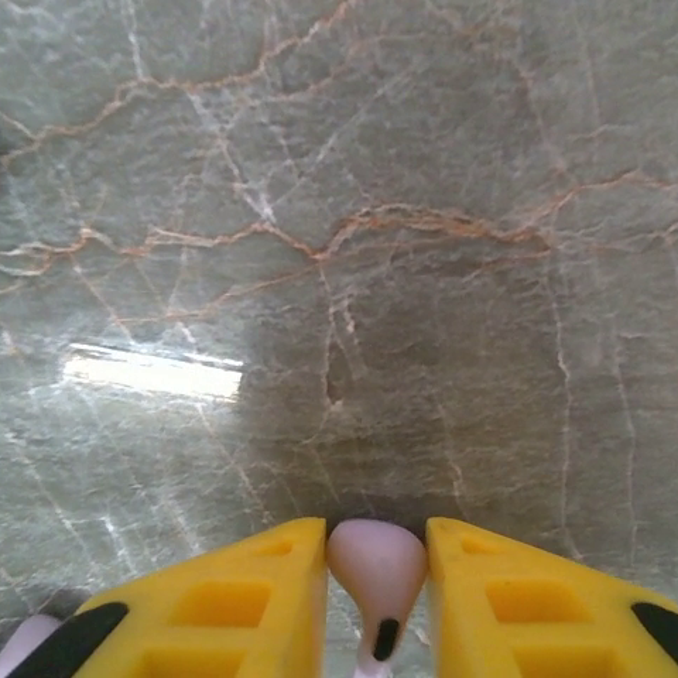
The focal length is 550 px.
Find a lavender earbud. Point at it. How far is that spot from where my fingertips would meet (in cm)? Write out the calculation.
Where the fingertips would meet: pixel (379, 542), depth ≈ 9.3 cm
Lavender earbud: pixel (376, 558), depth ≈ 8.6 cm
Ahead = object depth − fingertip depth = 8.6 − 9.3 = -0.7 cm
Right of the fingertips ≈ 0.0 cm
Down from the fingertips ≈ 0.0 cm
Straight-line distance = √(ahead² + right² + down²) = √((-0.7)² + 0.0² + 0.0²) = 0.7 cm
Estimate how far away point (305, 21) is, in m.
0.065
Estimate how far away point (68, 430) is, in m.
0.089
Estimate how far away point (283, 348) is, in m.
0.081
